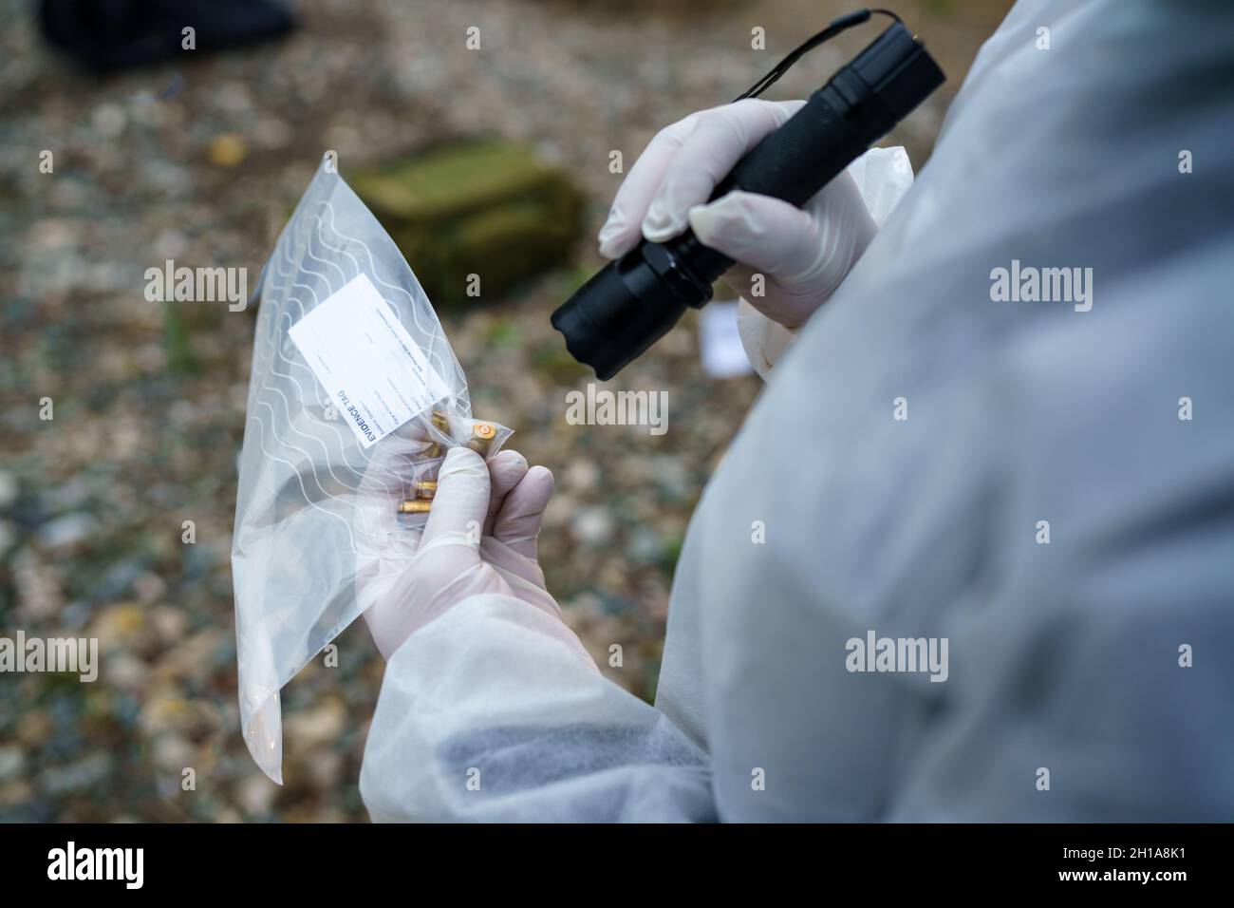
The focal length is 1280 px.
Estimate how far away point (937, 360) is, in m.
0.402
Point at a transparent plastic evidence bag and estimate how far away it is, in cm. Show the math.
Position in the image: (331, 444)
Endpoints: (276, 780), (361, 201)
Apparent span = √((361 − 276)² + (780 − 201)²) = 585 px
Real span ≈ 28.0 cm
Depth = focal length × real span / apparent span = 1280 × 28.0 / 585 = 61.3 cm
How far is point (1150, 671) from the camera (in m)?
0.378
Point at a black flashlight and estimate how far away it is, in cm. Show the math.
Position in the image: (764, 169)
Endpoints: (575, 358), (920, 44)
Apparent span = √((920 − 575)² + (358 − 44)²) = 466 px
Real span ≈ 19.8 cm
Depth = focal length × real span / apparent span = 1280 × 19.8 / 466 = 54.4 cm
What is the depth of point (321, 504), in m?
0.621
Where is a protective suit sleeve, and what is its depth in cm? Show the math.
Position in the image: (521, 730)
Endpoints: (381, 698), (708, 772)
Apparent span = √((708 − 381)² + (772 − 698)²) = 335 px
Real span ≈ 13.7 cm
Depth = focal length × real span / apparent span = 1280 × 13.7 / 335 = 52.3 cm
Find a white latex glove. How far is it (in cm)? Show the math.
Position in the image: (740, 215)
Endpoints: (637, 160), (851, 264)
Apparent span = √((851 − 637)² + (264 − 160)²) = 238 px
Real span ≈ 10.7 cm
Depth = focal length × real span / apparent span = 1280 × 10.7 / 238 = 57.5 cm
